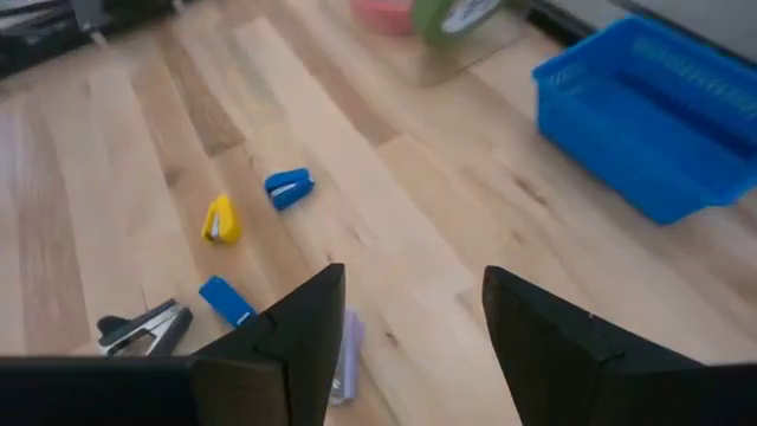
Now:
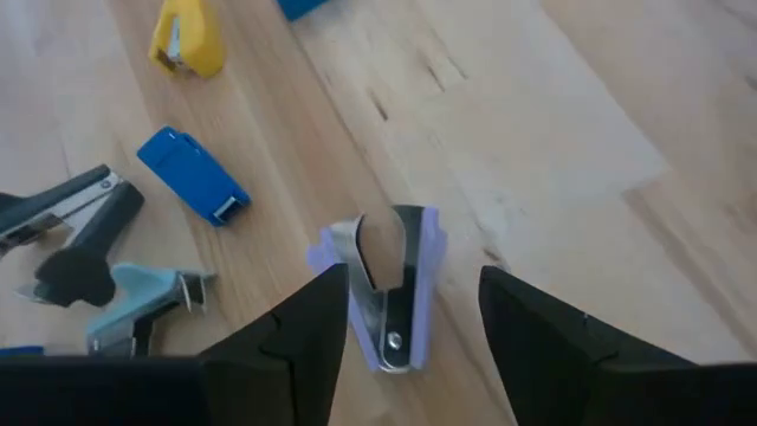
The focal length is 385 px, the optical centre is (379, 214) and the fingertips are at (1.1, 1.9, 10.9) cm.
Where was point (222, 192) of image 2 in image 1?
[242, 309]
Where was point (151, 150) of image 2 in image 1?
[207, 289]
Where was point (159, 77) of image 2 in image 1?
[204, 246]
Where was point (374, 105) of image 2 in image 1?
[325, 255]
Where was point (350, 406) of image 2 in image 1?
out of view
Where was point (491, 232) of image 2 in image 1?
[388, 321]
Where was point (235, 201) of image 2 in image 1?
[249, 315]
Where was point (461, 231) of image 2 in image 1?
[372, 322]
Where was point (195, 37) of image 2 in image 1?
[227, 223]
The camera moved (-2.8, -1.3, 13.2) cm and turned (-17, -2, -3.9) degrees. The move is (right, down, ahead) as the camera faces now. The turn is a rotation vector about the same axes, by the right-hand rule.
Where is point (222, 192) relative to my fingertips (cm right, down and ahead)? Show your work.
Match in image 1: (242, 309)
Lens distortion: small
Without the rotation = (242, 309) rotated by (17, 2, 3.9) degrees = (258, 184)
Parallax in x = 258 - 222 = 36 px
Pixels from centre = 258 - 379 = -121 px
Depth = (focal length × move right - pixels from centre × move ahead) / parallax = (385 × (-2.8) - (-121) × 13.2) / 36 = (-1078 - (-1597.2)) / 36 = 519.2 / 36 = 14.4 cm
Right of the camera = (x - centre x) × depth / focal length = (222 - 379) × 14.4 / 385 = -5.9 cm
Down from the camera = (y - centre y) × depth / focal length = (192 - 214) × 14.4 / 385 = -0.8 cm
Offset = (right, down, depth) - fingertips = (-5.9, -0.8, 14.4) - (1.1, 1.9, 10.9) = (-7.0, -2.7, 3.5) cm
Would closing now pinch that exact spot? no
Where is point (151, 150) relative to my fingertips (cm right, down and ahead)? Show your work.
Match in image 1: (207, 289)
Lens distortion: small
Without the rotation = (207, 289) rotated by (17, 2, 3.9) degrees = (224, 162)
Parallax in x = 224 - 151 = 73 px
Pixels from centre = 224 - 379 = -155 px
Depth = (focal length × move right - pixels from centre × move ahead) / parallax = (385 × (-2.8) - (-155) × 13.2) / 73 = (-1078 - (-2046)) / 73 = 968 / 73 = 13.3 cm
Right of the camera = (x - centre x) × depth / focal length = (151 - 379) × 13.3 / 385 = -7.9 cm
Down from the camera = (y - centre y) × depth / focal length = (150 - 214) × 13.3 / 385 = -2.2 cm
Offset = (right, down, depth) - fingertips = (-7.9, -2.2, 13.3) - (1.1, 1.9, 10.9) = (-9.0, -4.1, 2.4) cm
Would closing now pinch that exact spot? no
